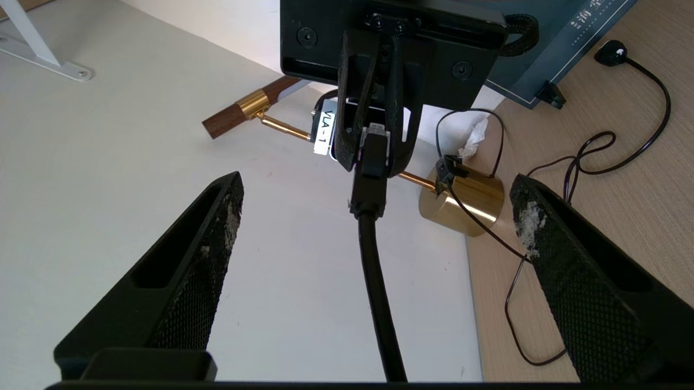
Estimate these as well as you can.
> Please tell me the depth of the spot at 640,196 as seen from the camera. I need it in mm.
Approximately 377mm.
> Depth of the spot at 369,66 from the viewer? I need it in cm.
15.3cm or so.
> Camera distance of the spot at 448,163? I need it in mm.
590mm or so.
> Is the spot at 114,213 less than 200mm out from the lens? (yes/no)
no
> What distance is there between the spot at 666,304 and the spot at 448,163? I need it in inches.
Somewhere around 21.5in.
